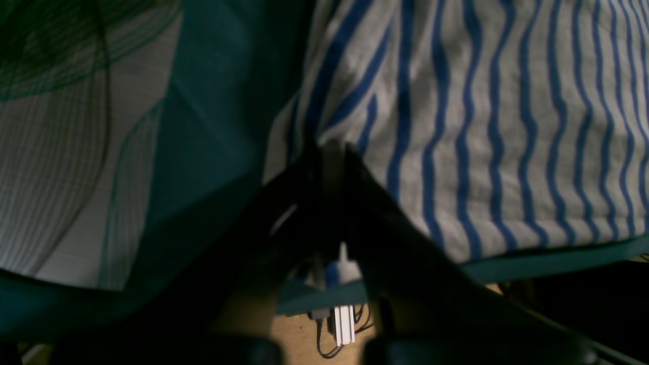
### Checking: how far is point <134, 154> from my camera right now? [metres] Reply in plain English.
The distance between the lens and point <134, 154> is 0.109 m.

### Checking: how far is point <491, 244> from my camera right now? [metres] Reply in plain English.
The distance between the lens and point <491, 244> is 0.143 m.

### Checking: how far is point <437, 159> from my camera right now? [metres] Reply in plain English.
The distance between the lens and point <437, 159> is 0.133 m.

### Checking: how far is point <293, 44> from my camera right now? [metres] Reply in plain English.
The distance between the lens and point <293, 44> is 0.119 m.

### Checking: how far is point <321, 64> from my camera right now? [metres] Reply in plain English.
The distance between the lens and point <321, 64> is 0.107 m.

